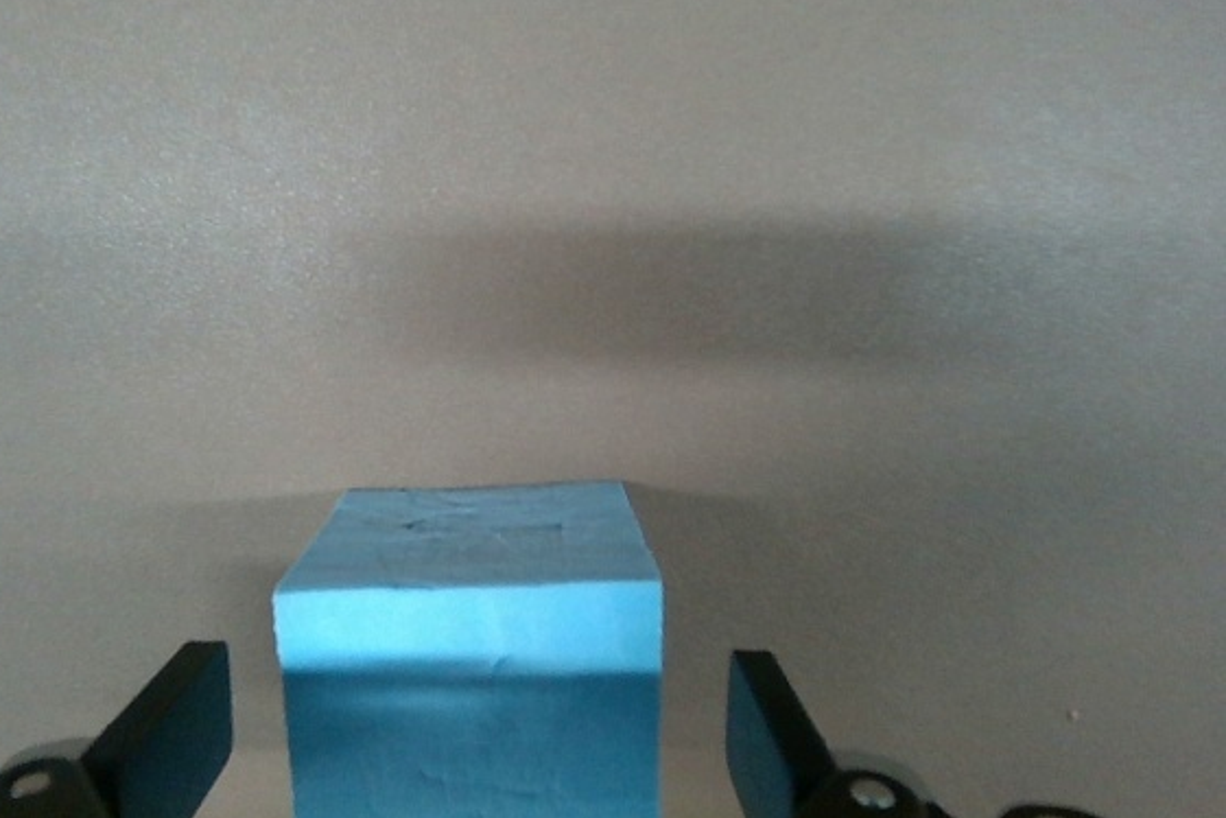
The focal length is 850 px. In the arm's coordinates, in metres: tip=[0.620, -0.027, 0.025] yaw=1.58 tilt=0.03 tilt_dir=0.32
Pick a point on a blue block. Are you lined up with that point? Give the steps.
Blue block: pixel (470, 633)
Spot straight below the gripper: (480, 699)
Offset right in the image ≈ 0.000 m
Offset up in the image ≈ 0.027 m
Image right, in the arm's axes = (cos(yaw), sin(yaw)) = (cos(1.58), sin(1.58)) = (-0.009, 1.000)
Image up, in the arm's axes = (-sin(yaw), cos(yaw)) = (-1.000, -0.009)
Move = offset right * image right + offset up * image up = 0.000 * (-0.009, 1.000) + 0.027 * (-1.000, -0.009) = (-0.027, 0.000) m
New position = tip + move = (0.620, -0.027) + (-0.027, 0.000) = (0.593, -0.027) m
Length of the move = sqrt((-0.027)^2 + 0.000^2) = 0.027 m
Lined up (within 0.02 m)? 0.027 >= 0.02, so no
